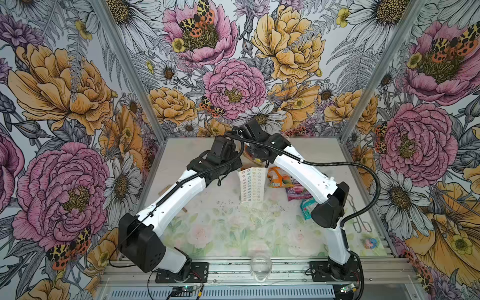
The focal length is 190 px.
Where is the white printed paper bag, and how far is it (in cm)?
(252, 179), 81.4 cm
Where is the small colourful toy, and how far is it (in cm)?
(371, 243), 77.4 cm
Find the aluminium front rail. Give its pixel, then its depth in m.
(296, 279), 0.745 m
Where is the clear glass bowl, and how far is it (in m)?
(261, 263), 0.789 m
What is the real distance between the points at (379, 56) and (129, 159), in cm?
128.8
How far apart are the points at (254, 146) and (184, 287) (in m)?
0.603
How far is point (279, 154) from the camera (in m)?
0.542
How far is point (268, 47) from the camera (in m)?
0.864
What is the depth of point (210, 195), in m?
0.977
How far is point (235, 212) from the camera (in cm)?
92.2
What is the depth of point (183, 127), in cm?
121.3
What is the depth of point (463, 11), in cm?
58.5
